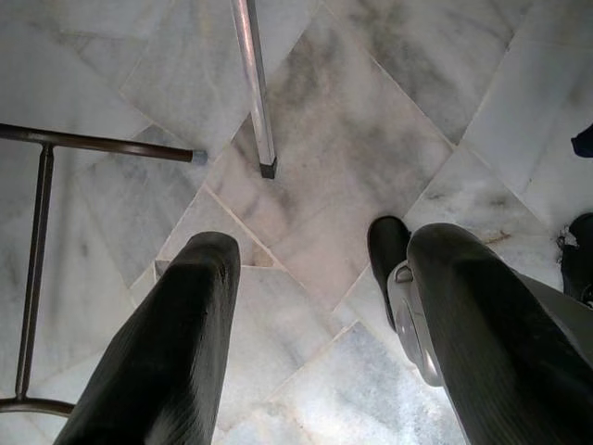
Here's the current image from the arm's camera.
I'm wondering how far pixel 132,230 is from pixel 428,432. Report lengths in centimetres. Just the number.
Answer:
62.0
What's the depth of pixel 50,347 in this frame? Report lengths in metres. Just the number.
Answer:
0.737
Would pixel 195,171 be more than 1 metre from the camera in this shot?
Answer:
Nope.
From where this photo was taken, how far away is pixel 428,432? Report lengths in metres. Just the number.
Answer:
0.625
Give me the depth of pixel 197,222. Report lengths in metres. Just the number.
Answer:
0.657
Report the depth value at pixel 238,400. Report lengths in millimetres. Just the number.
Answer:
676
